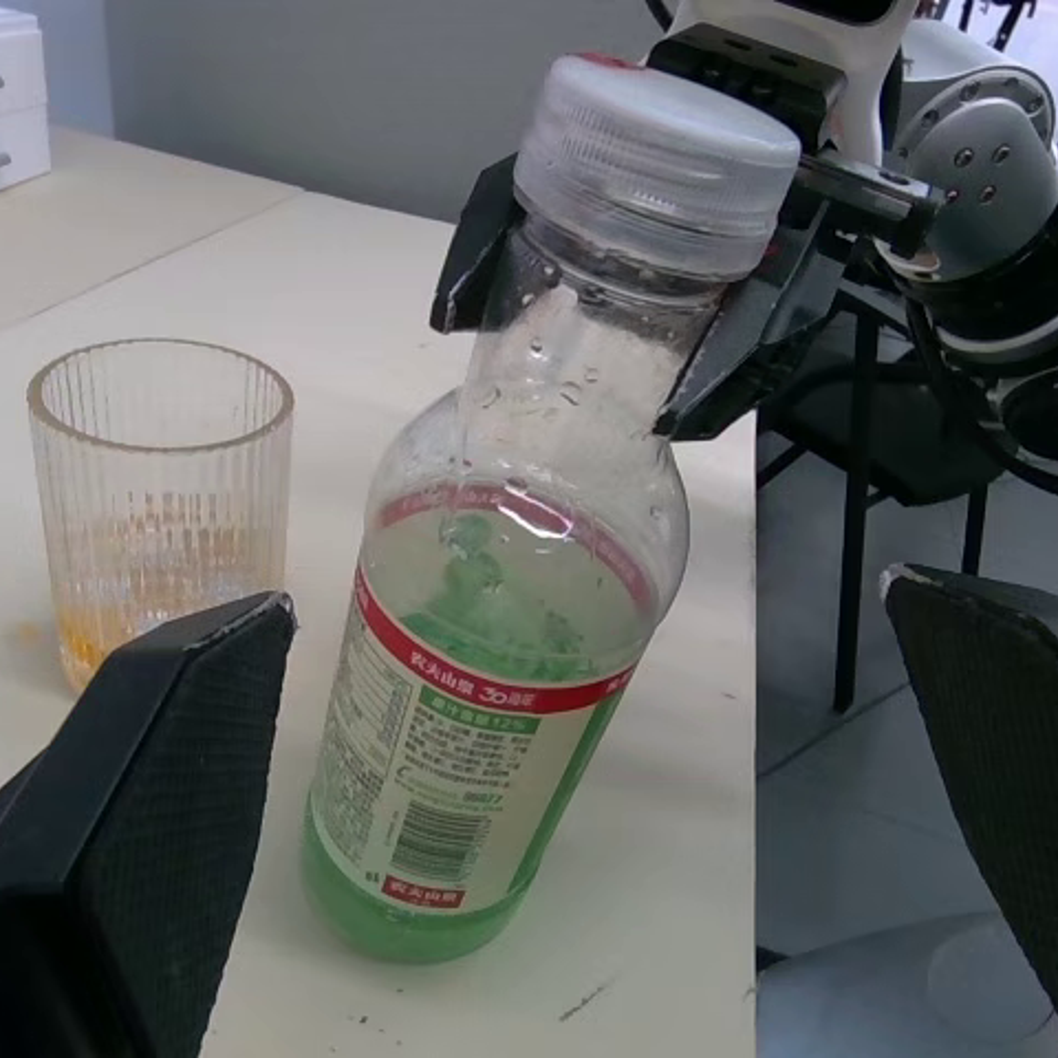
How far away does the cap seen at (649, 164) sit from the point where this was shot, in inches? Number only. 5
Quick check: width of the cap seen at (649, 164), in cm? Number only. 4
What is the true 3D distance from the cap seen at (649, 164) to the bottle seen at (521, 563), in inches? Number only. 3
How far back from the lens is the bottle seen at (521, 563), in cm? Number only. 15
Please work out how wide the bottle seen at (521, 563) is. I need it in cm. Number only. 6
